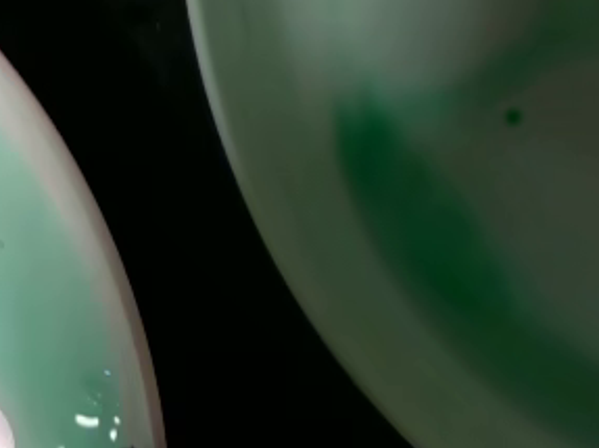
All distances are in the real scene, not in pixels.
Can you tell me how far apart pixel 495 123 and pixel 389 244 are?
0.020 meters

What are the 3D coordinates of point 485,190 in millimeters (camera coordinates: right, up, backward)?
(23, 4, -93)

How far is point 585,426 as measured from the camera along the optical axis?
0.096 meters

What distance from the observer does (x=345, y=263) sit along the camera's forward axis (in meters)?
0.092

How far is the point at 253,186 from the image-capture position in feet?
0.281

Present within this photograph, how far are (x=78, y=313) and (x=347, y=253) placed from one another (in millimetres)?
39

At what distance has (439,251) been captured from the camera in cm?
9.5

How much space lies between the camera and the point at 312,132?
0.292ft

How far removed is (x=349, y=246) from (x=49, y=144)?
0.044 m

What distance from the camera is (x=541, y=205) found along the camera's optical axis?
0.093 m

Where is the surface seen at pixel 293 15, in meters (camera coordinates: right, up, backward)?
(-0.001, 0.026, -0.086)

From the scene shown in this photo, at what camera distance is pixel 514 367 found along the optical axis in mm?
95

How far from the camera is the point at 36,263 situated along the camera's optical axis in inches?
3.73

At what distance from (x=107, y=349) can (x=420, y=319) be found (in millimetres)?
43

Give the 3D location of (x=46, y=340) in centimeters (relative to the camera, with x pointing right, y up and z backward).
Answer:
(-3.7, -1.7, -9.6)

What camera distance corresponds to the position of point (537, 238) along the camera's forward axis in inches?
3.68
